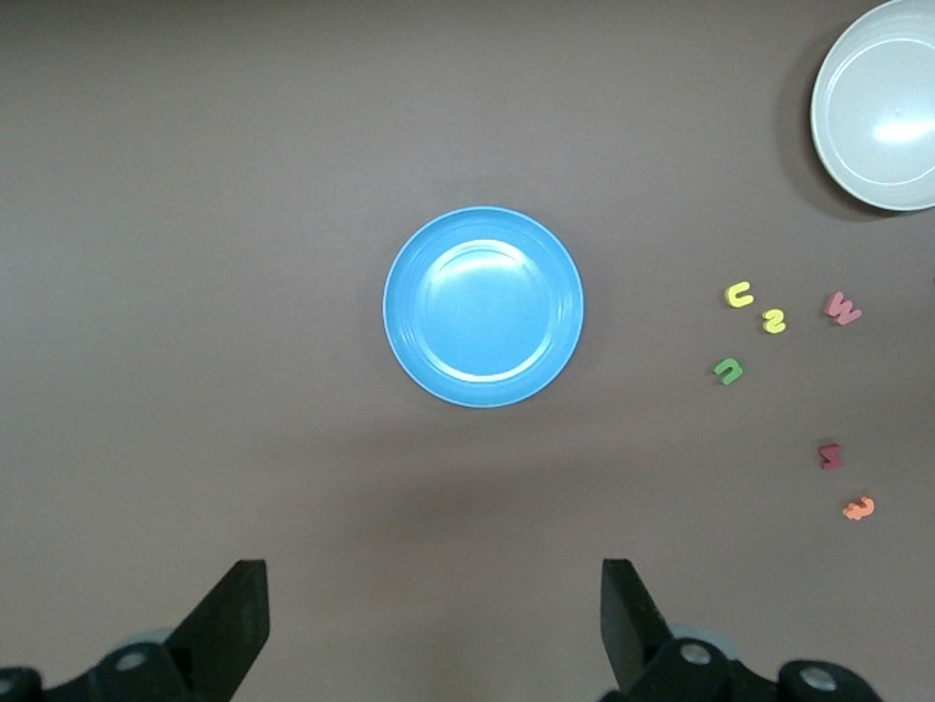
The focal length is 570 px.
[request] Tell me the horizontal and vertical moves to align the end effector with the blue plate at (482, 296). Measure in cm.
[reply] 2.0 cm to the right and 8.8 cm up
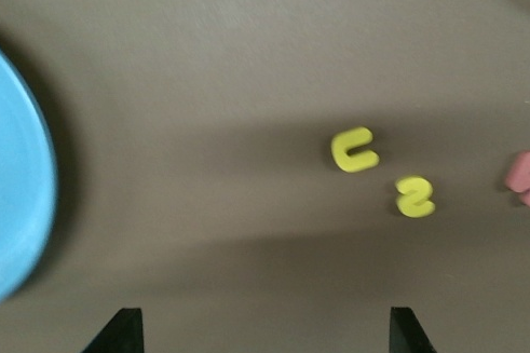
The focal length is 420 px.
[request] Tell me the horizontal and vertical moves to align the end effector with the blue plate at (1, 179). Measure in cm.
[reply] 16.5 cm to the left and 4.2 cm up
